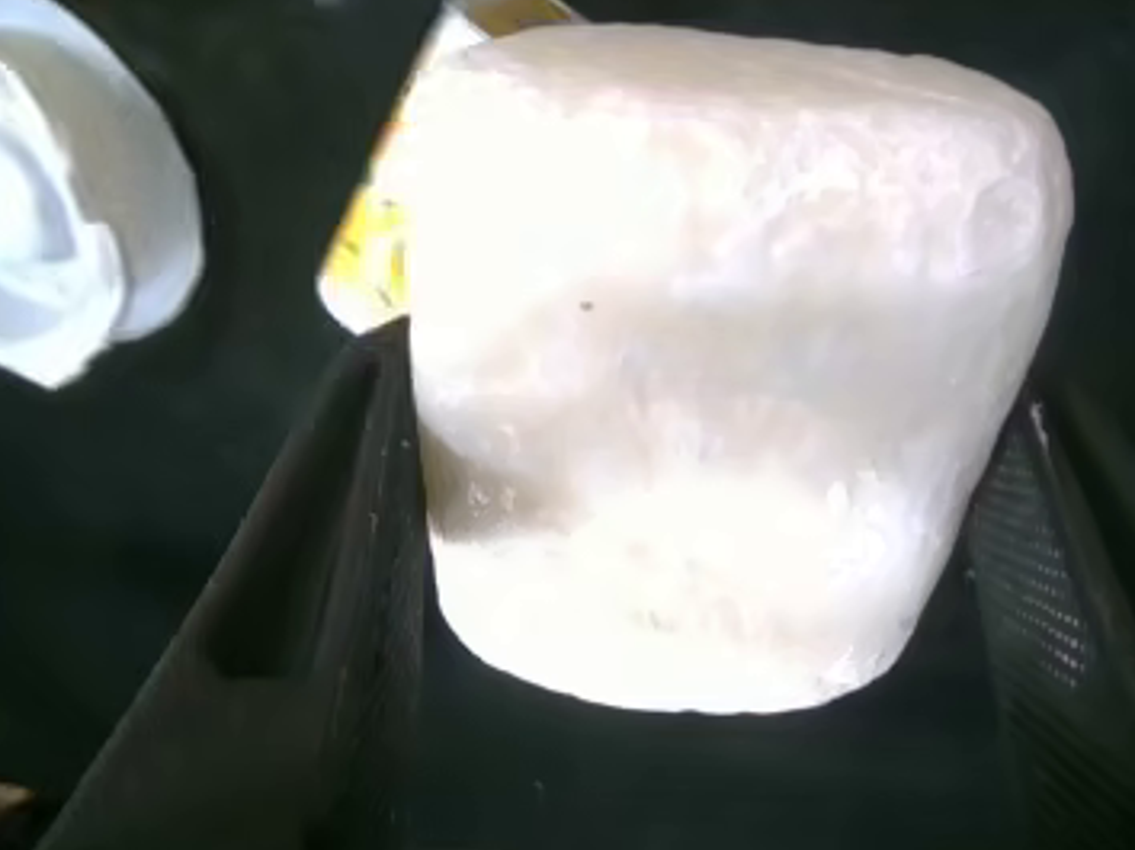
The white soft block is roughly 62 mm across.
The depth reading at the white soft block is 95 mm.
